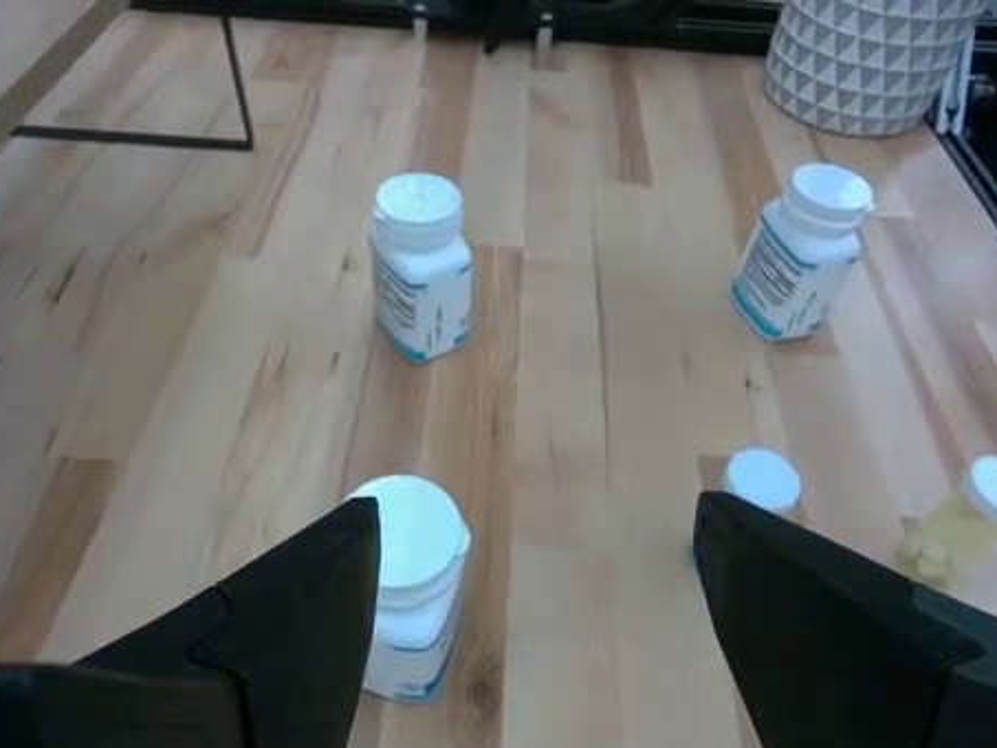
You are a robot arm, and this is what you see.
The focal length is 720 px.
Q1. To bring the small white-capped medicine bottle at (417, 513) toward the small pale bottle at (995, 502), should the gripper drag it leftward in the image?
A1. No

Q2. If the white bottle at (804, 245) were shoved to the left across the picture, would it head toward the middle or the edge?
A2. The middle

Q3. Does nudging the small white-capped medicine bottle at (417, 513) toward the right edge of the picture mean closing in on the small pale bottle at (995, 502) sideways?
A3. Yes

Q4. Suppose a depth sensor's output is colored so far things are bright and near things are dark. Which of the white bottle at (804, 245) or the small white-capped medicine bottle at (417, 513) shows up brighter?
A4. The white bottle

